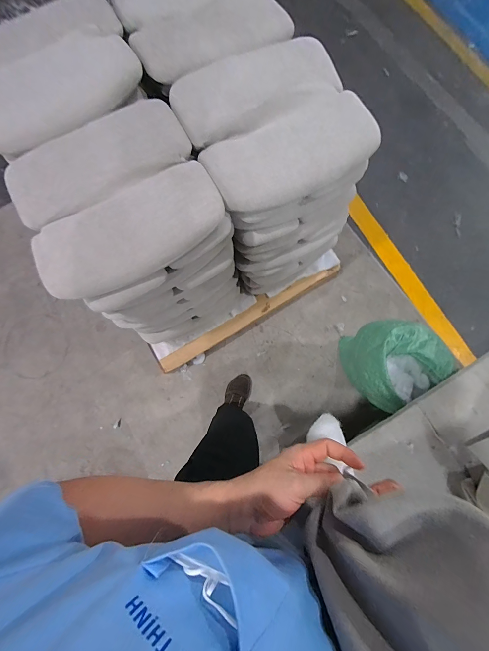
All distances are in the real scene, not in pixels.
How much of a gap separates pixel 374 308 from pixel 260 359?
2.214 ft

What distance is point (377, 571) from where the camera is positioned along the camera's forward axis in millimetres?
261

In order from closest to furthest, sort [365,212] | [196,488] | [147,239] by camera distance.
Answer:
[196,488]
[147,239]
[365,212]

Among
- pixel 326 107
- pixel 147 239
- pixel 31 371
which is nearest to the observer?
pixel 147 239

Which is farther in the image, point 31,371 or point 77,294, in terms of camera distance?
point 31,371

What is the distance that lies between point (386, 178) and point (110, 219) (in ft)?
5.326

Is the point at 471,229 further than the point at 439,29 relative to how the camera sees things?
No

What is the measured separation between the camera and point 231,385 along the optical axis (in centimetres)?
131.5

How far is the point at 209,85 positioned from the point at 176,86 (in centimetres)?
8.7

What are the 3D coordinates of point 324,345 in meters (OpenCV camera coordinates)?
(0.395, 0.099, 1.392)

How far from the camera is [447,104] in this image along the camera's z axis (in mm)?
1890

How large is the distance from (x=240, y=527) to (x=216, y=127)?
834mm

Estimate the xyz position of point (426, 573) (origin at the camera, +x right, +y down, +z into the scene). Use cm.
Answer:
(15.8, 21.6, 24.5)

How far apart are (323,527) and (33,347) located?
1594 mm

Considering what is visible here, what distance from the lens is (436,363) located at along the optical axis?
718mm

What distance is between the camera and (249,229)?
80.8cm

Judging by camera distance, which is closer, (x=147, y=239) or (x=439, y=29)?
(x=147, y=239)

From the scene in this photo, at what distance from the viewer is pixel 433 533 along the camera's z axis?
0.853 ft

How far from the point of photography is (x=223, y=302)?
1165 mm

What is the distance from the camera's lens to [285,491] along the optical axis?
0.992 feet

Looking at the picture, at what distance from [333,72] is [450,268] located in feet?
4.100

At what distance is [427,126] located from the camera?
65.60 inches

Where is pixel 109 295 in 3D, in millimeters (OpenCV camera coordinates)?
(-318, -72, 667)
